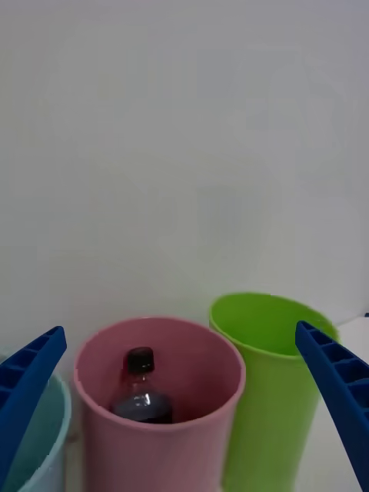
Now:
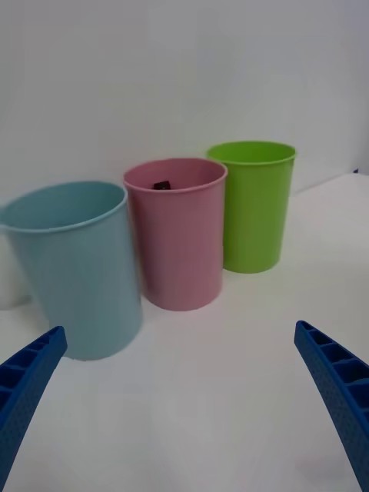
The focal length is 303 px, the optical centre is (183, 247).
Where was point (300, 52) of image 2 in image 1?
[323, 192]
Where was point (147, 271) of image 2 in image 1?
out of view
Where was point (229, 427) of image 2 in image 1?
out of view
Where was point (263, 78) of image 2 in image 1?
[282, 215]
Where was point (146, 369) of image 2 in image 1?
out of view
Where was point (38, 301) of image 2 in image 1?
out of view
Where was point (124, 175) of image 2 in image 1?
[80, 353]
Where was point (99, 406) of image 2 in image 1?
out of view
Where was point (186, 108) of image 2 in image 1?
[188, 243]
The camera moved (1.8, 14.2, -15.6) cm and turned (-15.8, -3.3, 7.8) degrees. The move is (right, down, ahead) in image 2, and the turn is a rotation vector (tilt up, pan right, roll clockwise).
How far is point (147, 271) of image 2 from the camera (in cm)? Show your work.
Match in image 1: out of view, so can't triangulate
Depth ~ 50.9 cm
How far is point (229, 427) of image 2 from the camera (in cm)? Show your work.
Match in image 1: out of view, so can't triangulate
Depth ~ 35.4 cm
